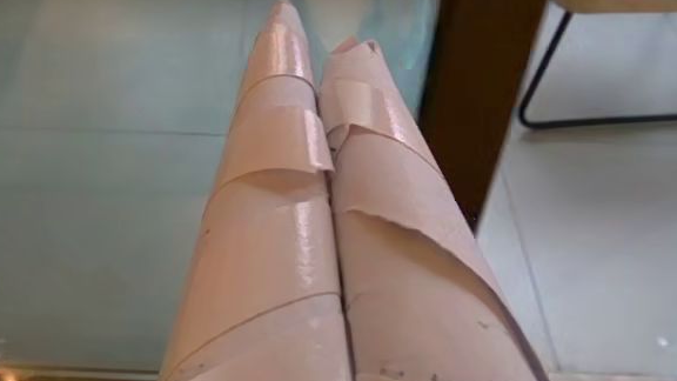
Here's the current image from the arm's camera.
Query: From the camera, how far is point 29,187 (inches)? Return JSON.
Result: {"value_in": 32.7}
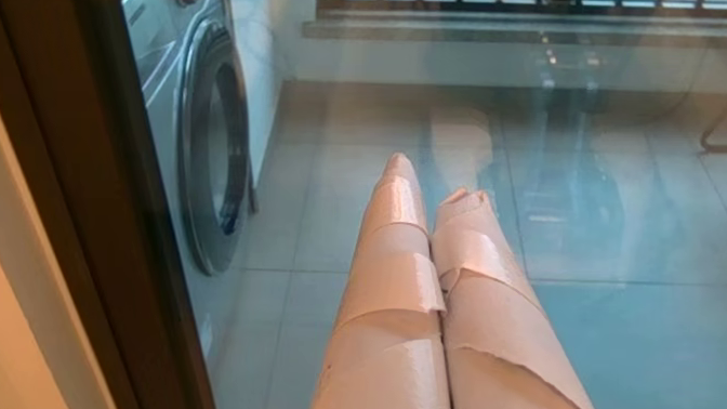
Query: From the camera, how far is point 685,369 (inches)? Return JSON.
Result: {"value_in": 34.8}
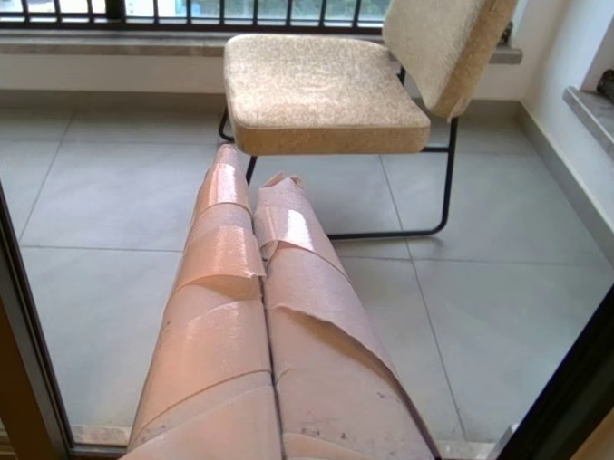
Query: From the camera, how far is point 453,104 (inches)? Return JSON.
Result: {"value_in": 64.0}
